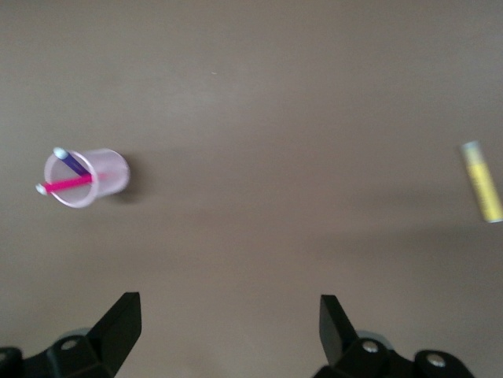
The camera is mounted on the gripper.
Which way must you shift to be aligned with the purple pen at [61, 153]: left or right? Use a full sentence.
Measured against the claw, the purple pen at [61, 153] lies left.
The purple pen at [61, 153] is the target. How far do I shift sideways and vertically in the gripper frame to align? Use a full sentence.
The alignment correction needed for the purple pen at [61, 153] in the gripper frame is 27.7 cm left and 8.0 cm up.
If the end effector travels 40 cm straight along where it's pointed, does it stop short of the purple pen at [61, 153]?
No
